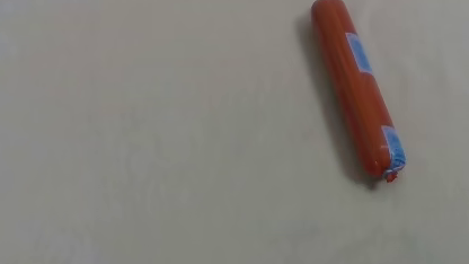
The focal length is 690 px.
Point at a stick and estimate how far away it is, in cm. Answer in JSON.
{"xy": [359, 85], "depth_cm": 45.6}
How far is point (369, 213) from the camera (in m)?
0.426
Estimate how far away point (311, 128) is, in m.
0.465
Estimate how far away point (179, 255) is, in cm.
40.7
